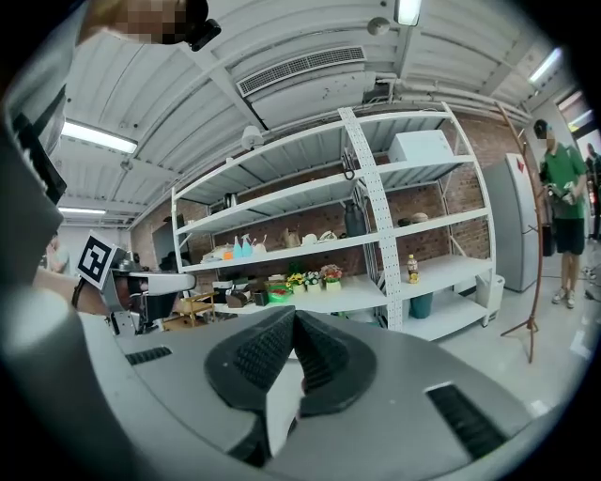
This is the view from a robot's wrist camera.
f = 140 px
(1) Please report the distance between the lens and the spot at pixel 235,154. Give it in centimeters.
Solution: It's about 186.9 centimeters away.
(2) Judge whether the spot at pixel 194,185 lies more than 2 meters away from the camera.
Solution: No
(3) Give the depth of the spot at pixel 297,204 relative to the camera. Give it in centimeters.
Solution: It's 135.8 centimeters away.
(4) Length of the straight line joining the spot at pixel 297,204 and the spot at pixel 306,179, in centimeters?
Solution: approx 43.3 centimeters
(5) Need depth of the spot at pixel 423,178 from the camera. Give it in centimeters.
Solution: About 110.3 centimeters.
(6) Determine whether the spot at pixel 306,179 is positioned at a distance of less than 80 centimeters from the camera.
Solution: No
